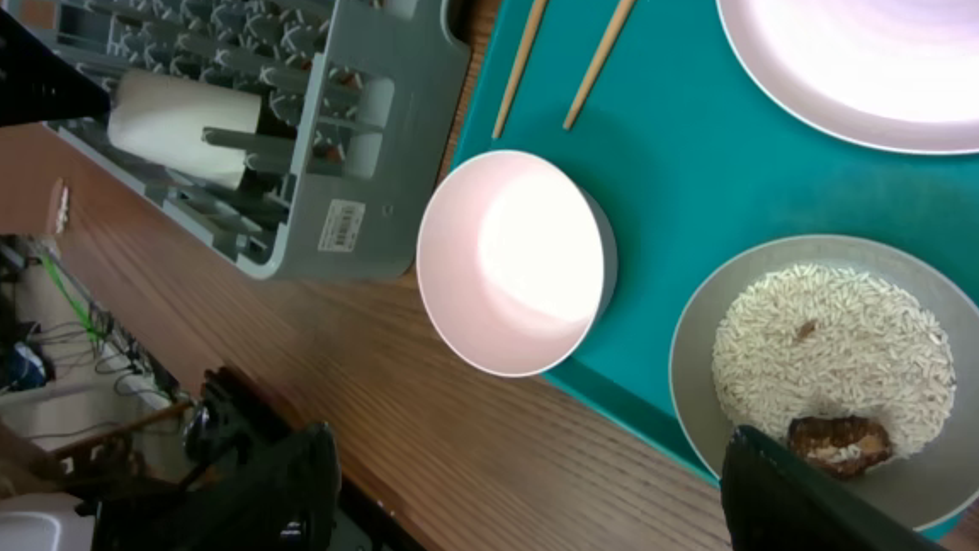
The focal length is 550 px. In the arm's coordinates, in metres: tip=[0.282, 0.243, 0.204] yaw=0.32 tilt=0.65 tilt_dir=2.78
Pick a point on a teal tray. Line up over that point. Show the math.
Teal tray: at (711, 176)
Going straight down, the gripper lands at: (737, 311)
Gap right in the image ≈ -0.017 m
Gap up in the image ≈ 0.068 m
Image right, in the arm's axes = (cos(yaw), sin(yaw)) = (cos(0.32), sin(0.32)) = (0.949, 0.315)
Image up, in the arm's axes = (-sin(yaw), cos(yaw)) = (-0.315, 0.949)
Move = gap right × image right + gap up × image up = -0.017 × (0.949, 0.315) + 0.068 × (-0.315, 0.949) = (-0.038, 0.059) m
Target = tip + move = (0.282, 0.243) + (-0.038, 0.059) = (0.244, 0.302) m
Distance to move = √((-0.038)² + 0.059²) = 0.070 m
Lined up before moving (within 0.02 m)? 0.070 ≥ 0.02, so no
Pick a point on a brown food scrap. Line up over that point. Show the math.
Brown food scrap: at (843, 446)
Going straight down, the gripper lands at: (737, 311)
Gap right in the image ≈ 0.047 m
Gap up in the image ≈ -0.049 m
Image right, in the arm's axes = (cos(yaw), sin(yaw)) = (cos(0.32), sin(0.32)) = (0.949, 0.315)
Image up, in the arm's axes = (-sin(yaw), cos(yaw)) = (-0.315, 0.949)
Move = gap right × image right + gap up × image up = 0.047 × (0.949, 0.315) + (-0.049) × (-0.315, 0.949) = (0.060, -0.032) m
Target = tip + move = (0.282, 0.243) + (0.060, -0.032) = (0.342, 0.211) m
Distance to move = √(0.060² + (-0.032)²) = 0.068 m
Lined up before moving (within 0.02 m)? 0.068 ≥ 0.02, so no
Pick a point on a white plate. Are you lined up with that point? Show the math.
White plate: at (903, 43)
Going straight down, the gripper lands at: (737, 311)
Gap right in the image ≈ 0.064 m
Gap up in the image ≈ 0.120 m
Image right, in the arm's axes = (cos(yaw), sin(yaw)) = (cos(0.32), sin(0.32)) = (0.949, 0.315)
Image up, in the arm's axes = (-sin(yaw), cos(yaw)) = (-0.315, 0.949)
Move = gap right × image right + gap up × image up = 0.064 × (0.949, 0.315) + 0.120 × (-0.315, 0.949) = (0.023, 0.134) m
Target = tip + move = (0.282, 0.243) + (0.023, 0.134) = (0.305, 0.377) m
Distance to move = √(0.023² + 0.134²) = 0.136 m
Lined up (within 0.02 m)? 0.136 ≥ 0.02, so no
